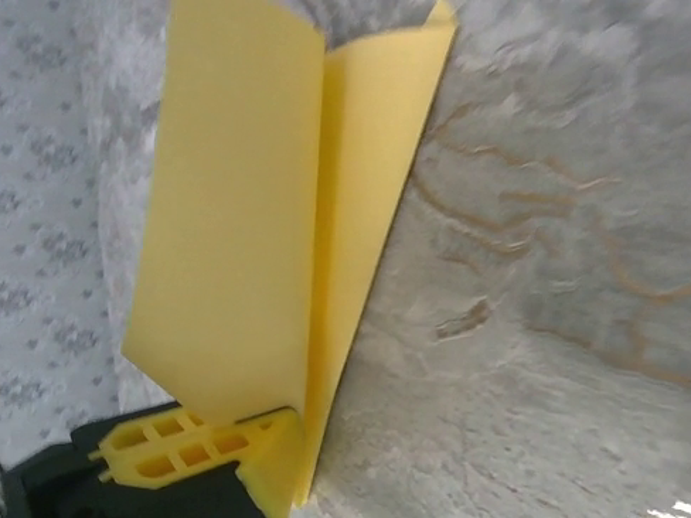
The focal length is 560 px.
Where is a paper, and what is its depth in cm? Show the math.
Position in the image: (289, 140)
Edges: (153, 182), (380, 254)
Size in pixels = sqrt((380 - 153)**2 + (254 - 182)**2) = 238 px
Physical size ~ 6.9 cm
Depth = focal length * physical size / size in pixels = 560 * 6.9 / 238 = 16.2 cm
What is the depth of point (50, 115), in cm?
66.7
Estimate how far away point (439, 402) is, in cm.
16.6
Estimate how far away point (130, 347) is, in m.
0.15
